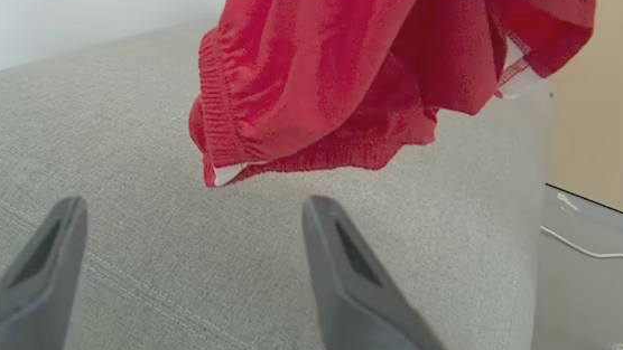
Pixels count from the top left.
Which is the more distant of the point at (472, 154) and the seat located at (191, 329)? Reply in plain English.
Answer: The point at (472, 154), by depth.
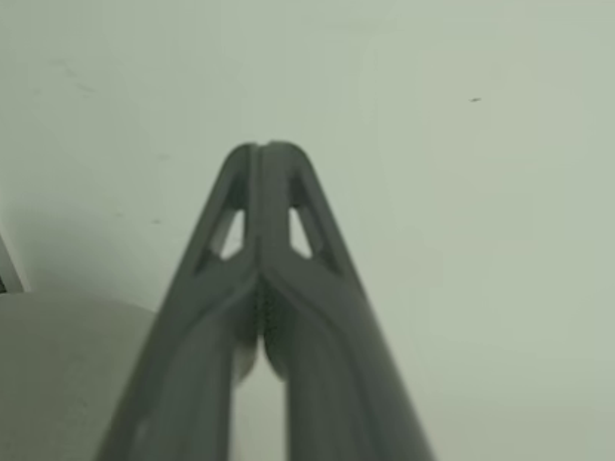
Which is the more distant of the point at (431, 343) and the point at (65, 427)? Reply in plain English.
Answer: The point at (431, 343), by depth.
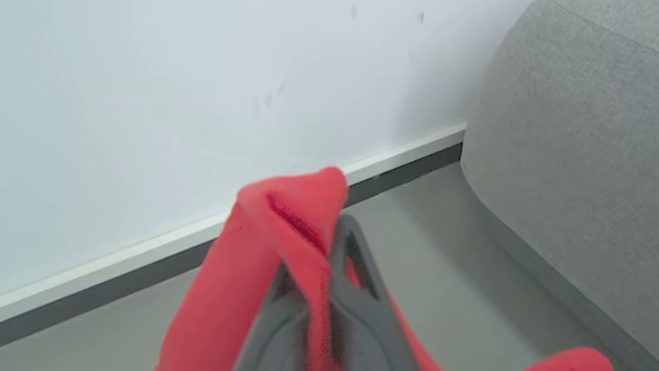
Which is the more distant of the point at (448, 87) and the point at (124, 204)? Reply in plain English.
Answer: The point at (448, 87), by depth.
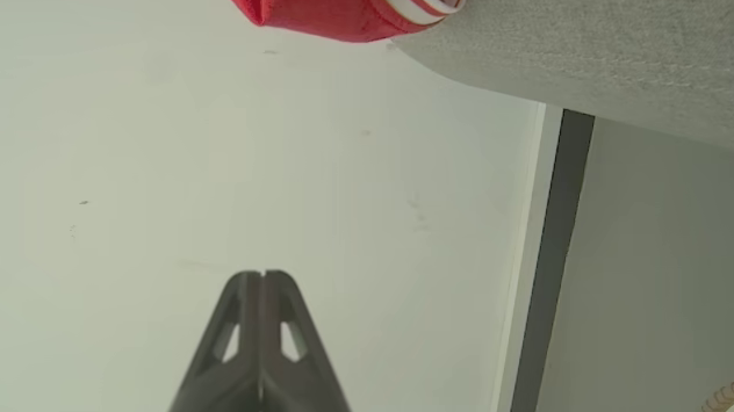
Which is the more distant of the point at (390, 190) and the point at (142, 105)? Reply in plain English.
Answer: The point at (390, 190), by depth.
